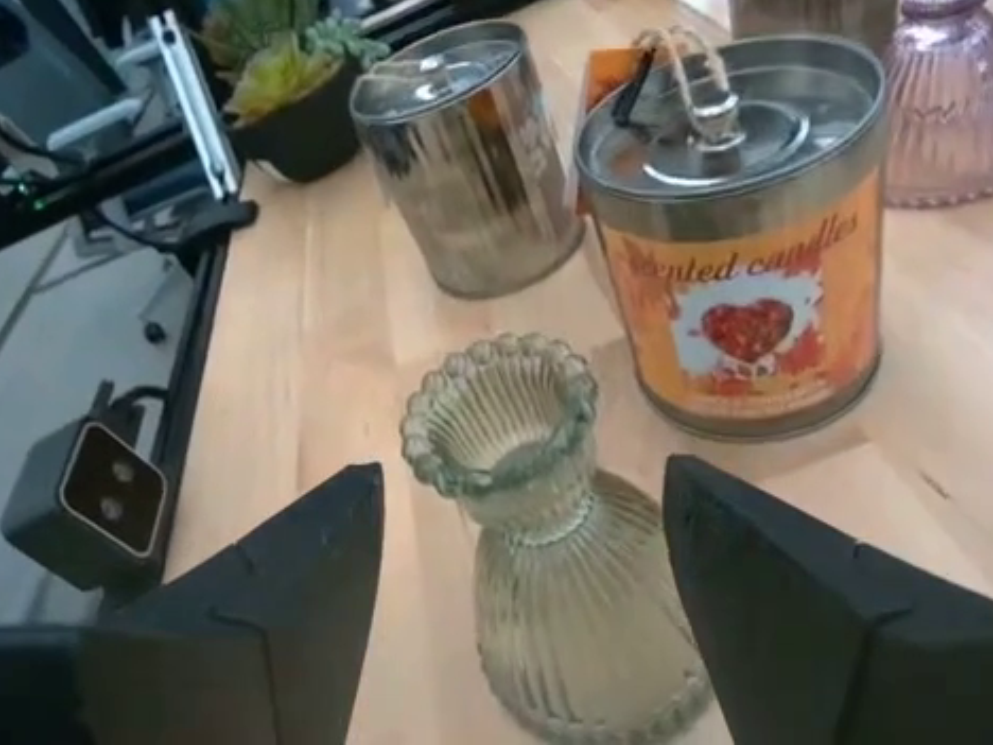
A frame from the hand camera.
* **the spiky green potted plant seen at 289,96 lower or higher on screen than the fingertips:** higher
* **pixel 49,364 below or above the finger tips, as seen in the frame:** above
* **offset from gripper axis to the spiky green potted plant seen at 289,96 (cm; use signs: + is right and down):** (-12, -6)
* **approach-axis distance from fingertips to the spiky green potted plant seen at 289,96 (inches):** 14
